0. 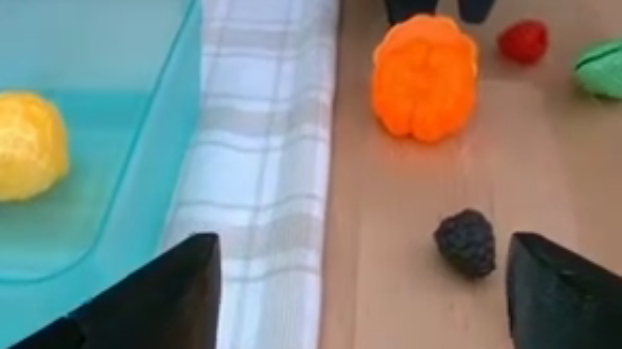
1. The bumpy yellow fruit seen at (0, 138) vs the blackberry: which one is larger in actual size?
the bumpy yellow fruit
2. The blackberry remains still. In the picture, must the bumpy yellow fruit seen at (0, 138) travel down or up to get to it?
down
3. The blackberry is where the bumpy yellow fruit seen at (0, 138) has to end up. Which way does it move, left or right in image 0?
right
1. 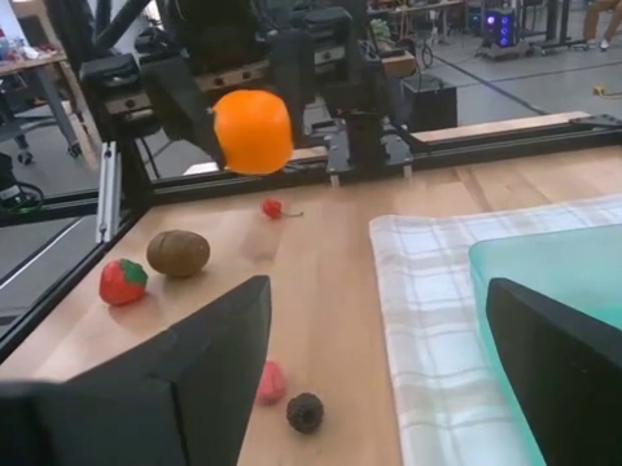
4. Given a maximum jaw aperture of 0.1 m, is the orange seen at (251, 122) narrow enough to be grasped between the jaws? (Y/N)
Y
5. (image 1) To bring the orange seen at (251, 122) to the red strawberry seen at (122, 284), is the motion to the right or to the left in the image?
left
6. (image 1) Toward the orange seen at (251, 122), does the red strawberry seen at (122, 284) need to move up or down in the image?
up
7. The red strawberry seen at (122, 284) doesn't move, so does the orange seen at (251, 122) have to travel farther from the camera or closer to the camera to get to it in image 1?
farther
